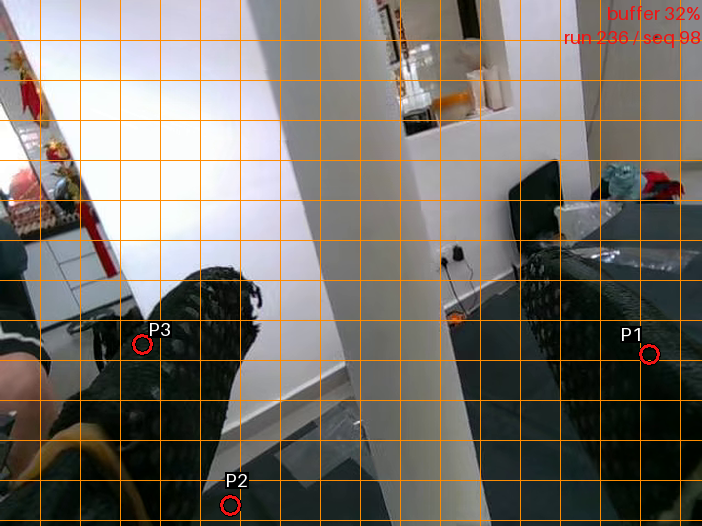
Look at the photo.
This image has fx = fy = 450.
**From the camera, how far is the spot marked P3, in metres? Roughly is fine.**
0.07 metres.

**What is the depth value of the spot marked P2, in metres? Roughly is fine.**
0.36 metres.

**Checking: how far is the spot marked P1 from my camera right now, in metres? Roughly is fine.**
0.06 metres.

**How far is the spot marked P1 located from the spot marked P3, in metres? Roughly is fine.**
0.07 metres.

